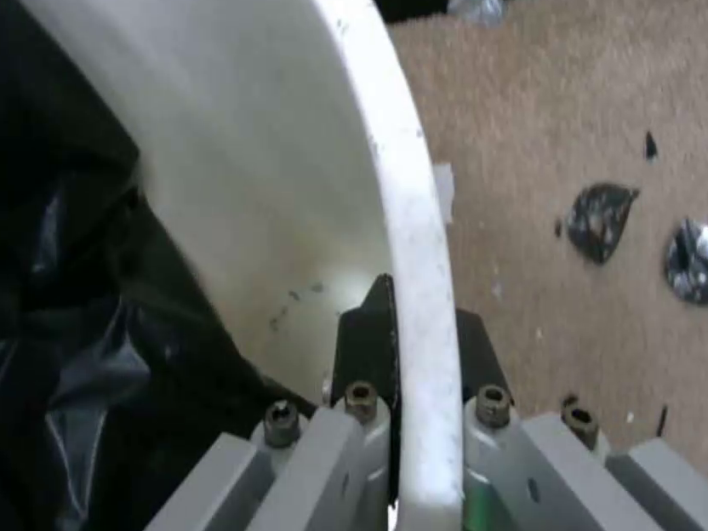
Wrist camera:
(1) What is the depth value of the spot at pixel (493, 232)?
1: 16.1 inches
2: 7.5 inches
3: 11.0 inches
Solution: 1: 16.1 inches
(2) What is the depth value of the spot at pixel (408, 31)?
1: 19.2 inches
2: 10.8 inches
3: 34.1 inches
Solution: 1: 19.2 inches
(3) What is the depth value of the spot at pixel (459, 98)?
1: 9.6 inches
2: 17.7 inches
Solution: 2: 17.7 inches
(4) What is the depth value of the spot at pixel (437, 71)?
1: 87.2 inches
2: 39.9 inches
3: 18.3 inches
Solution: 3: 18.3 inches
